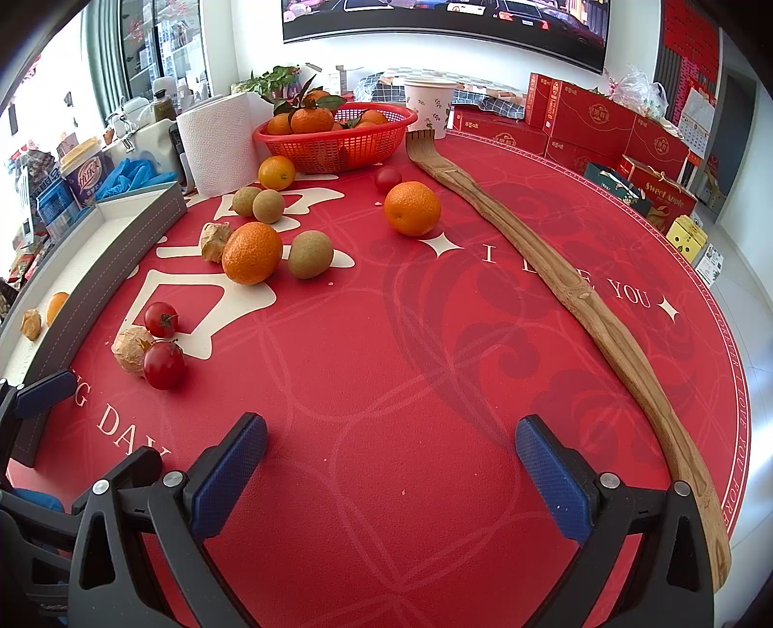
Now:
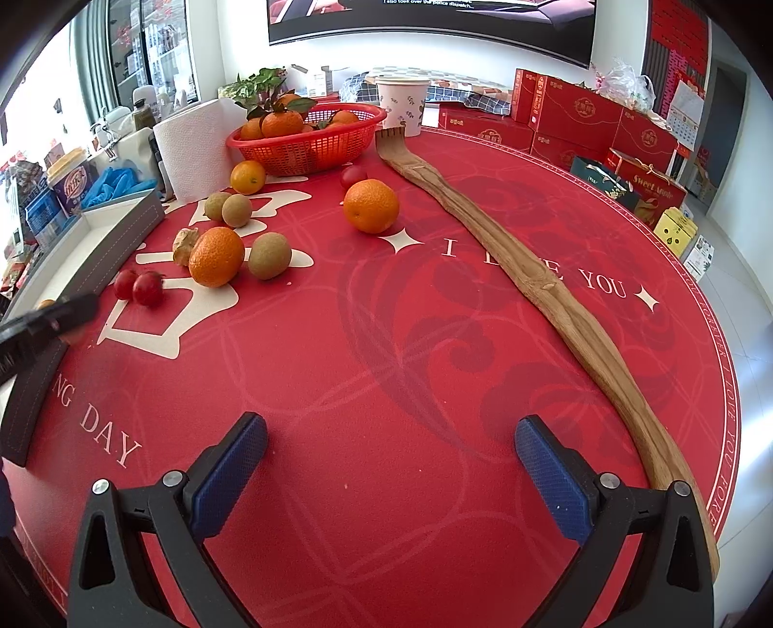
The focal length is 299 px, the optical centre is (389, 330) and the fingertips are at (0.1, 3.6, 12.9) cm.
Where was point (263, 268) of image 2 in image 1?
[305, 267]
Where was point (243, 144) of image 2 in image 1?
[271, 139]
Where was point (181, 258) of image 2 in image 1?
[210, 253]
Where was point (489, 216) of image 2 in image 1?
[524, 223]
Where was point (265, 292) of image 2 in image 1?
[305, 292]
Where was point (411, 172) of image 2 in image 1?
[445, 176]
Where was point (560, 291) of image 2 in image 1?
[594, 301]
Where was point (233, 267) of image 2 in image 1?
[271, 264]
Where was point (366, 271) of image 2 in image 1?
[410, 274]
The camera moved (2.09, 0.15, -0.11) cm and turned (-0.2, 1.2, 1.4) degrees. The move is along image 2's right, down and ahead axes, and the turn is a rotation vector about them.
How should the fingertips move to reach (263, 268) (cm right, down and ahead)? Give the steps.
Same point in image 1: (305, 267)
Lens distortion: too large to triangulate
Depth: about 15.2 cm
Right of the camera: about -7.0 cm
Down from the camera: about -3.4 cm
From the fingertips = (right, down, depth) - fingertips = (-7.0, -3.4, 15.2) - (0.1, 3.6, 12.9) = (-7.1, -7.0, 2.3) cm
Would closing now pinch that exact spot? no
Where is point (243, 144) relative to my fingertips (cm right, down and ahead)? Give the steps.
Same point in image 1: (271, 139)
Lens distortion: too large to triangulate
Depth: about 20.4 cm
Right of the camera: about -13.0 cm
Down from the camera: about -16.5 cm
From the fingertips = (right, down, depth) - fingertips = (-13.0, -16.5, 20.4) - (0.1, 3.6, 12.9) = (-13.1, -20.1, 7.5) cm
Would closing now pinch that exact spot? no
